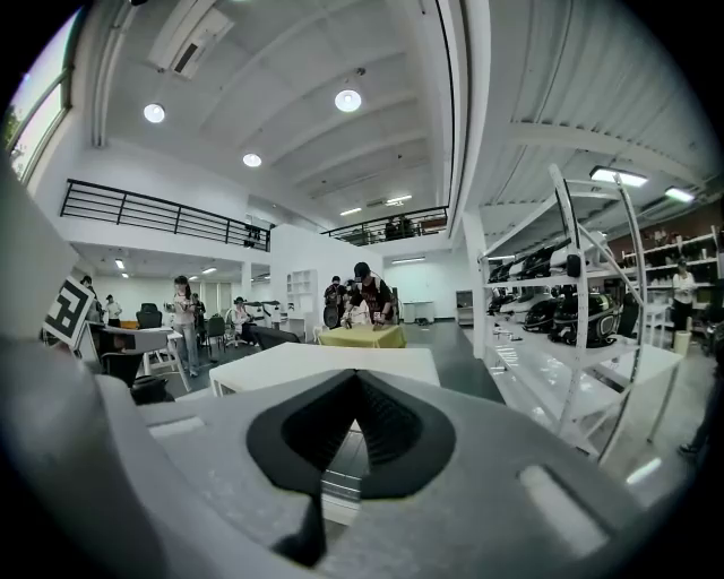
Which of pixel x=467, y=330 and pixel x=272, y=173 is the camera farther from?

pixel x=272, y=173

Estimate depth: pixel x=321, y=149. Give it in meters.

approx. 4.53 m

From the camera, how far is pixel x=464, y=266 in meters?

approx. 4.85 m

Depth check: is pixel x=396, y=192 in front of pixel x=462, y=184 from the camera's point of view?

nope

